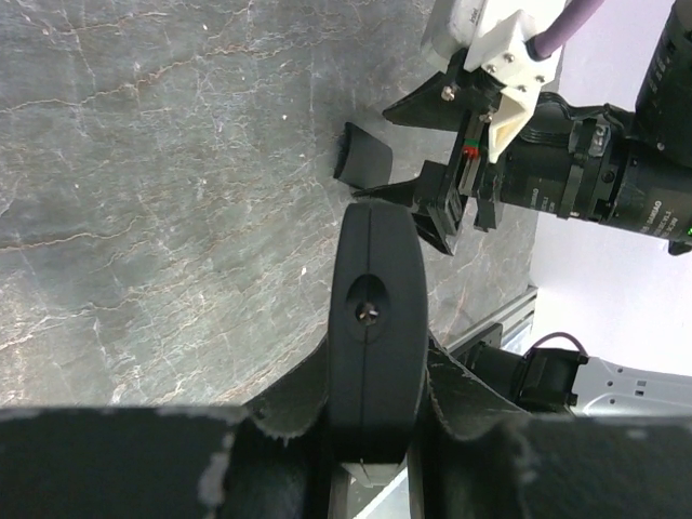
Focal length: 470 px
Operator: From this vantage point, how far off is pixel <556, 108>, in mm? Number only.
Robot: 237
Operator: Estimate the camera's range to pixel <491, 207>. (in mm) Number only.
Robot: 258
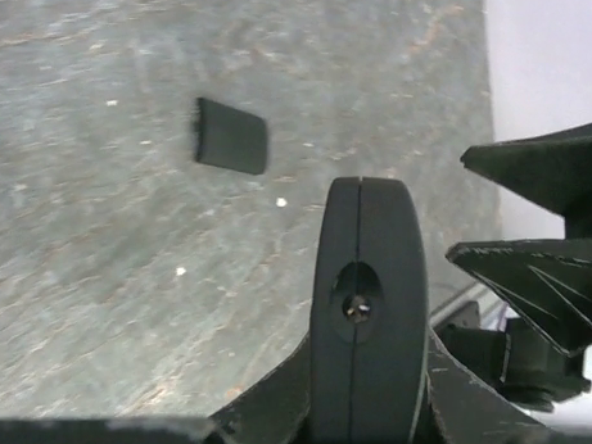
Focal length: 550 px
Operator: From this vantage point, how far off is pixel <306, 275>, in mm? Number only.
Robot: 416
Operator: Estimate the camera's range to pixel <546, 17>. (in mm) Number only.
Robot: 729
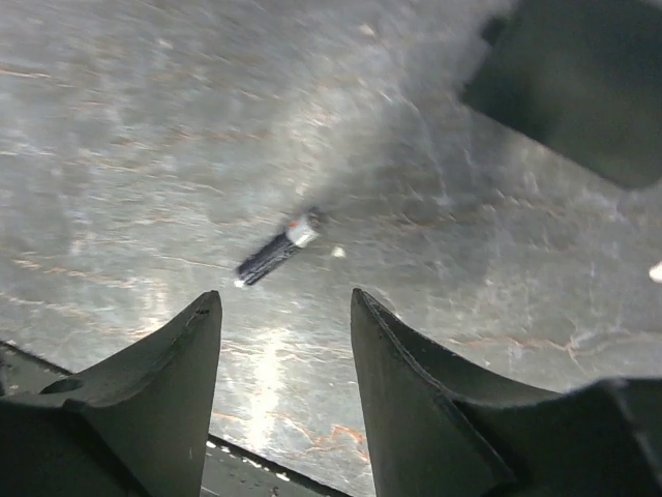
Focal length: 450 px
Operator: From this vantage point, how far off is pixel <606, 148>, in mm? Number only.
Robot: 126
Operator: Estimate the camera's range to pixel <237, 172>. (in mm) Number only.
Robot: 162
